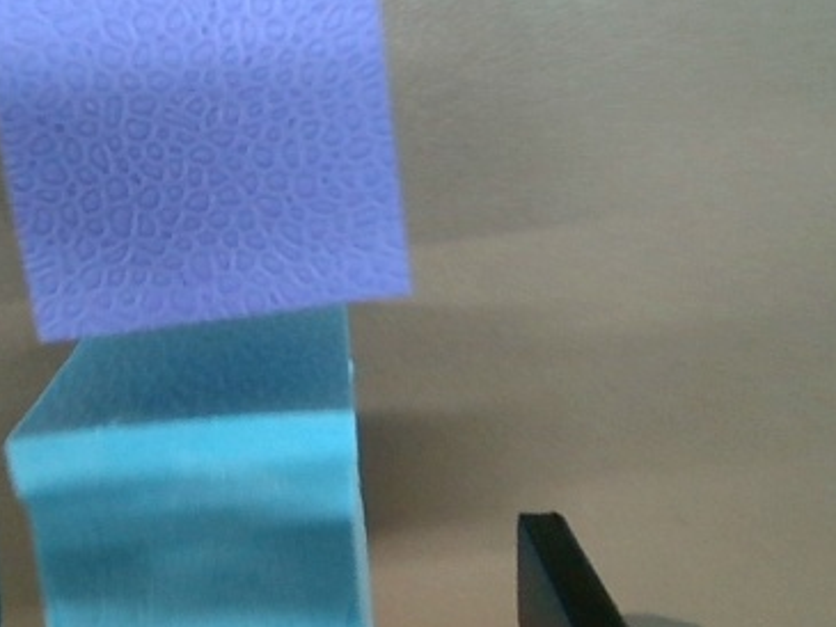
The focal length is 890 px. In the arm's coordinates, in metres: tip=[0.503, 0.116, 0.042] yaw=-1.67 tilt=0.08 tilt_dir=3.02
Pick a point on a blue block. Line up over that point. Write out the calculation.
Blue block: pixel (200, 580)
Going straight down, the gripper lands at: (258, 536)
Gap right in the image ~ -0.006 m
Gap up in the image ~ 0.016 m (measured in the arm's xy plane; from this camera angle, the point appears below the landing spot)
Image right, in the arm's axes = (cos(yaw), sin(yaw)) = (cos(-1.67), sin(-1.67)) = (-0.099, -0.995)
Image up, in the arm's axes = (-sin(yaw), cos(yaw)) = (0.995, -0.099)
Move = gap right * image right + gap up * image up = -0.006 * (-0.099, -0.995) + 0.016 * (0.995, -0.099) = (0.017, 0.004) m
New position = tip + move = (0.503, 0.116) + (0.017, 0.004) = (0.520, 0.120) m
Length of the move = sqrt(0.017**2 + 0.004**2) = 0.017 m
Lined up before the move (within 0.02 m)? 0.017 < 0.02, so yes
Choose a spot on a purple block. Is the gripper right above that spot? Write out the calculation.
Purple block: pixel (186, 127)
Going straight down, the gripper lands at: (258, 536)
Gap right in the image ~ -0.008 m
Gap up in the image ~ 0.078 m
Image right, in the arm's axes = (cos(yaw), sin(yaw)) = (cos(-1.67), sin(-1.67)) = (-0.099, -0.995)
Image up, in the arm's axes = (-sin(yaw), cos(yaw)) = (0.995, -0.099)
Move = gap right * image right + gap up * image up = -0.008 * (-0.099, -0.995) + 0.078 * (0.995, -0.099) = (0.078, 0.000) m
New position = tip + move = (0.503, 0.116) + (0.078, 0.000) = (0.581, 0.116) m
Length of the move = sqrt(0.078**2 + 0.000**2) = 0.078 m
Lined up (within 0.02 m)? 0.078 >= 0.02, so no
